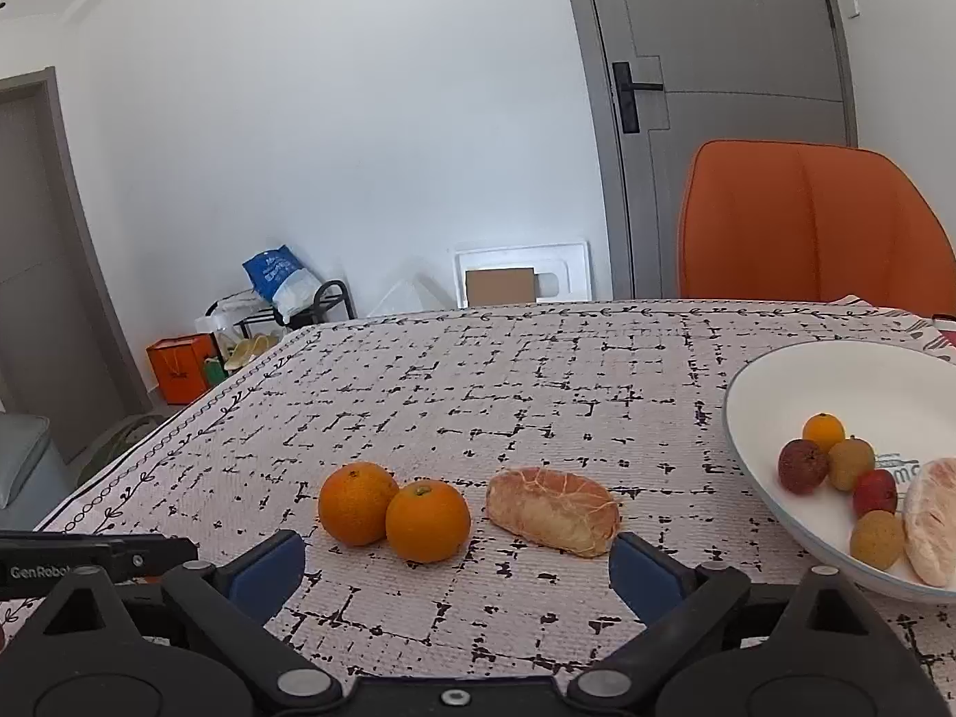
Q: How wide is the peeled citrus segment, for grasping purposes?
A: about 3.5cm
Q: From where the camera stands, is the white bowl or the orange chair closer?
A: the white bowl
